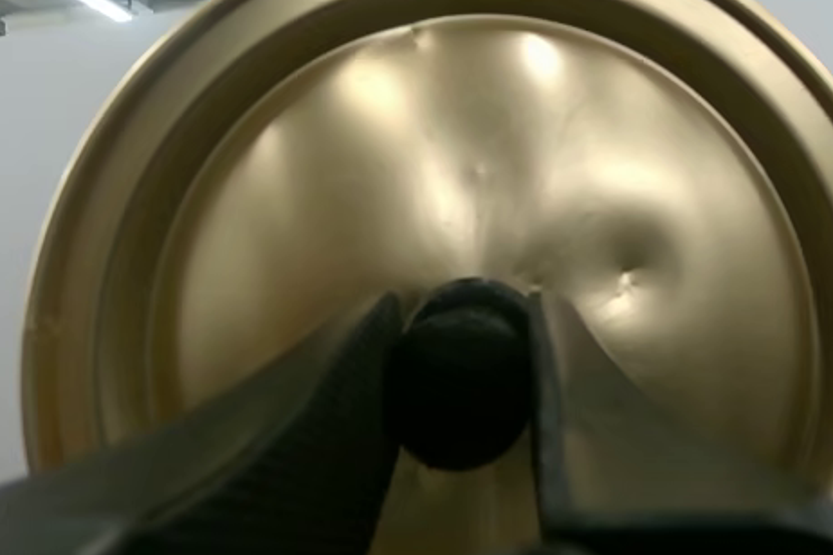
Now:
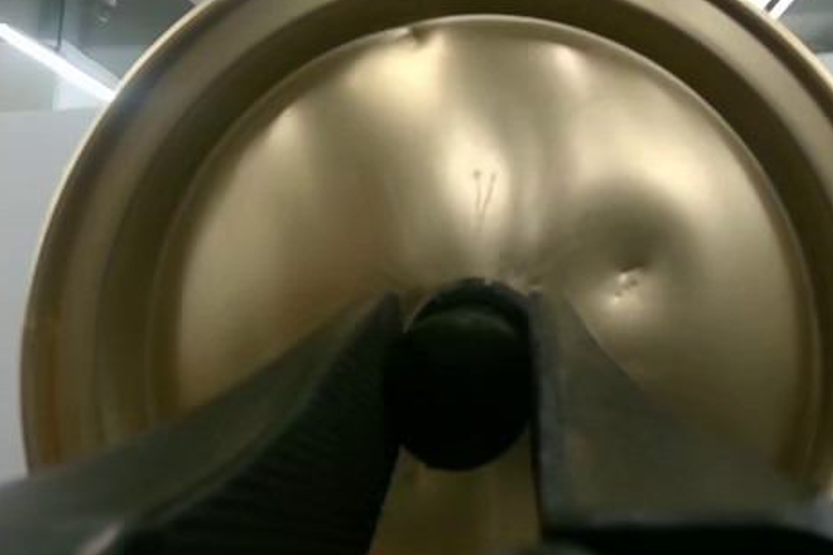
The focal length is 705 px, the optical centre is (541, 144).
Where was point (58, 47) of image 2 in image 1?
[130, 6]
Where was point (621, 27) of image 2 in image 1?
moved
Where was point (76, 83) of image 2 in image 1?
hidden
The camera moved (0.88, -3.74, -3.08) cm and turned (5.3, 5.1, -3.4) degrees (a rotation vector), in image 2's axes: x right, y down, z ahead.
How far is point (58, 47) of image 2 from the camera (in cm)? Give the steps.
Match in image 1: (130, 6)
Lens distortion: small
With the camera's turn undone = (130, 6) rotated by (-5.3, -5.1, 3.4) degrees = (56, 40)
Parallax in y = 40 - 47 = -7 px, too small to triangulate
Estimated depth ≈ 332.5 cm
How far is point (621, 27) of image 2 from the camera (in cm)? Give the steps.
Match in image 1: it moved, so can't triangulate
Estimated depth ≈ 15.7 cm
